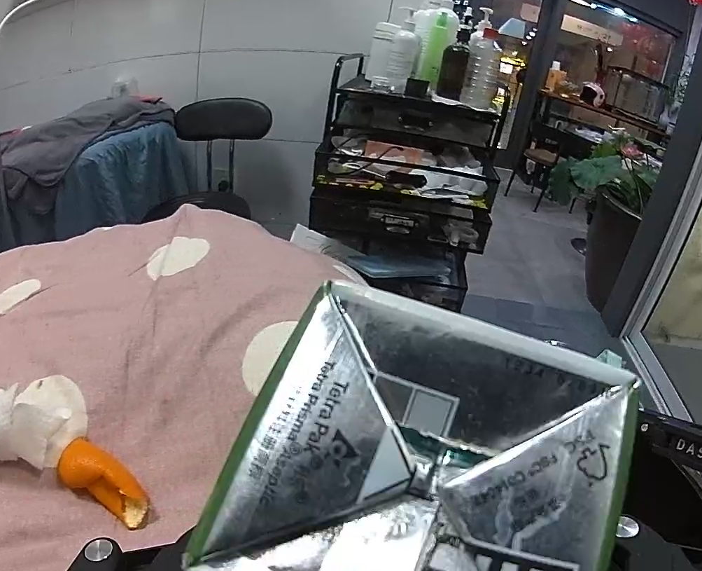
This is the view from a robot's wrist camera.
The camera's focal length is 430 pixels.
Input: I need to know which is nearer the camera, pixel 409,264 or pixel 651,172.
Output: Pixel 409,264 is nearer.
Input: In terms of depth, which comes first from the camera: pixel 562,97 or pixel 399,355?
Output: Pixel 399,355 is closest.
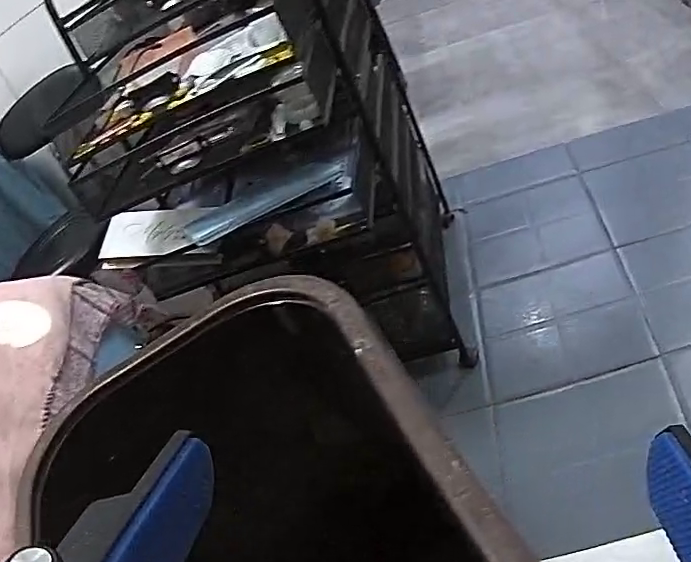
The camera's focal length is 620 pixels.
Input: I need to know which is nearer the camera, pixel 678,481 or pixel 361,84.
Output: Pixel 678,481 is nearer.
Input: In terms of depth, which comes first from the camera: pixel 292,400 or pixel 651,226?
Output: Pixel 292,400 is closest.
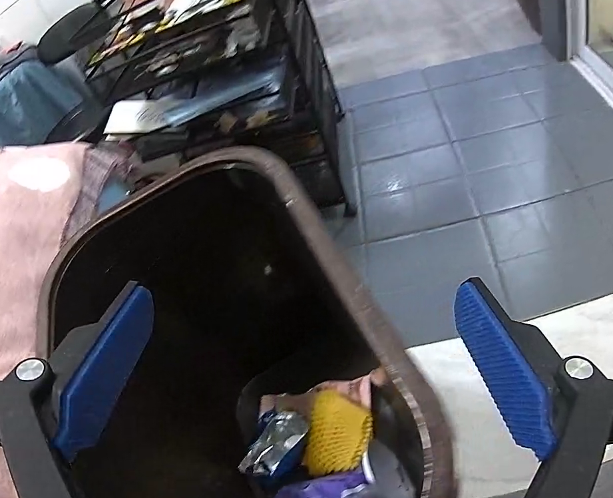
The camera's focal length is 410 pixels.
Input: I need to know which is nearer the camera, pixel 304,331 or pixel 4,49.
Output: Pixel 304,331 is nearer.
Input: In terms of depth, which comes first from the camera: pixel 82,280 or pixel 412,65?
Output: Pixel 82,280 is closest.
